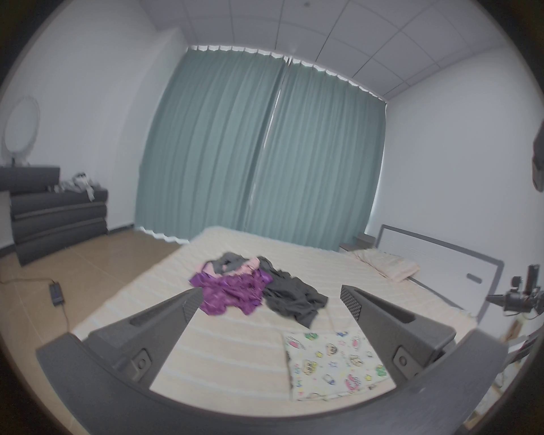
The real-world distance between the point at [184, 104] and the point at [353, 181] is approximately 251cm.
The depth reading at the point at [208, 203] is 170cm.
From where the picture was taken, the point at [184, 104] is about 145cm away.
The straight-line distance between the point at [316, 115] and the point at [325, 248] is 179cm.
